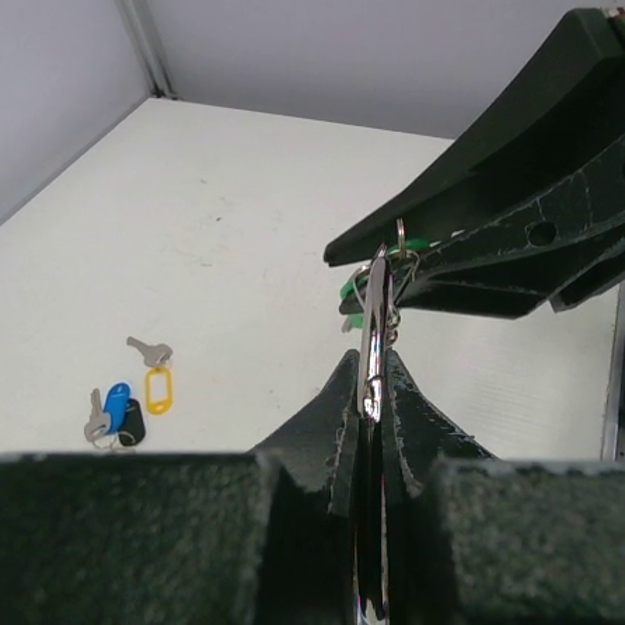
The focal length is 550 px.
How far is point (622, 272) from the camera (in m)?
0.199
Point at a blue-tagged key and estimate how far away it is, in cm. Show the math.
Position in the image: (118, 394)
Endpoints: (109, 433), (121, 383)
Span in pixels = sqrt((121 - 109)^2 + (433 - 383)^2) = 51 px
True span: about 4.6 cm
Distance = focal length * true span / span in pixels = 550 * 4.6 / 51 = 49.6 cm
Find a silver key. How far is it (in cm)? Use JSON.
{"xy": [156, 355], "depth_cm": 51.4}
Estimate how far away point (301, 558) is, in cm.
4.6
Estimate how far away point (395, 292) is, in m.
0.199
